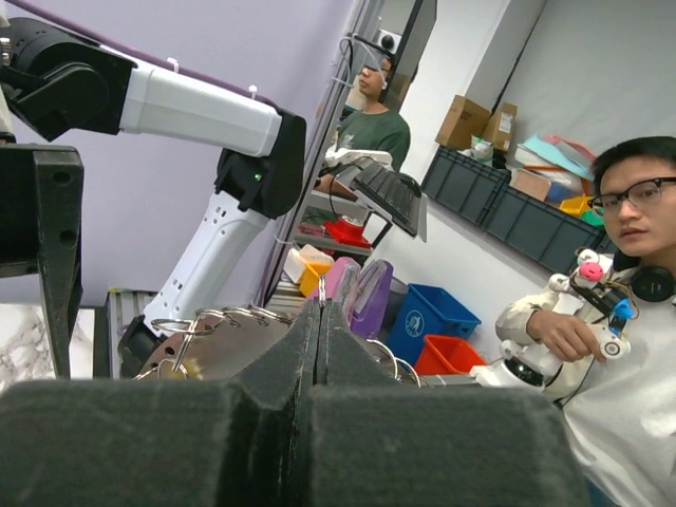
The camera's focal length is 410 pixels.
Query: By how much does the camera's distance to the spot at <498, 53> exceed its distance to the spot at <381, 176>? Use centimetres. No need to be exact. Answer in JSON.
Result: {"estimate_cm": 187}
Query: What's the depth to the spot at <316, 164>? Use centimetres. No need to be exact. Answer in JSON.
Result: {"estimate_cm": 81}
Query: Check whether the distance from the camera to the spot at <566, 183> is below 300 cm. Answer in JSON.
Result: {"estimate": true}
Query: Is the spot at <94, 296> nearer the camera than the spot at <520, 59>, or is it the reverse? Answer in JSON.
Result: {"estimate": "spot at <94, 296>"}
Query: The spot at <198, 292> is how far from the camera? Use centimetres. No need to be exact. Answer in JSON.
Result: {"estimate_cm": 51}
